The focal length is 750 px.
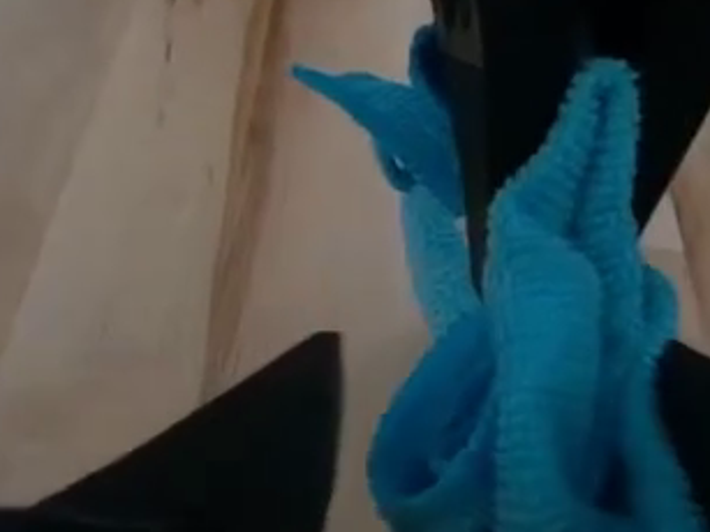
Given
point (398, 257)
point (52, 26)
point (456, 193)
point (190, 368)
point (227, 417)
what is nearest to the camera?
point (227, 417)

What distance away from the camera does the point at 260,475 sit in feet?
0.23

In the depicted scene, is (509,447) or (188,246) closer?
(509,447)

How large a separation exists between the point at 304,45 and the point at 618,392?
7.86 inches

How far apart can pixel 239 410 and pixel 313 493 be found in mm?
18

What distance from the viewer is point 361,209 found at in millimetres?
221

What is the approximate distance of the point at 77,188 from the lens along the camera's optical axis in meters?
0.21

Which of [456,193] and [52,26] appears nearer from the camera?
[456,193]

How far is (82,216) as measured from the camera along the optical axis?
20.7 cm

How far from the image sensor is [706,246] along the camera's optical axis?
228 millimetres

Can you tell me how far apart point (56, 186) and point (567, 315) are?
6.57 inches

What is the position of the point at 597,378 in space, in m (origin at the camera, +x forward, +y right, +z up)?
(0.089, 0.030, -0.014)

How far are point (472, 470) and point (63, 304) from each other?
5.32 inches

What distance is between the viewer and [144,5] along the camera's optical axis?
0.859ft

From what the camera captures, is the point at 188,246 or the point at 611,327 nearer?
the point at 611,327

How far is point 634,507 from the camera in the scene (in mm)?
83

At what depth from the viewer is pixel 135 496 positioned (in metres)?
0.06

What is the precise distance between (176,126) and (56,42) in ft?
0.17

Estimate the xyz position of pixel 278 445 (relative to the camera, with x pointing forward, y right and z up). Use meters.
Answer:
(0.075, -0.007, -0.017)

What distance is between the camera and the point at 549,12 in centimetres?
8.8

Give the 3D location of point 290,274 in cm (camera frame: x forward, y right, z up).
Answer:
(20.4, -1.7, -0.2)

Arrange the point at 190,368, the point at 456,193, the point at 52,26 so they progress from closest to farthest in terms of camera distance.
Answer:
1. the point at 456,193
2. the point at 190,368
3. the point at 52,26
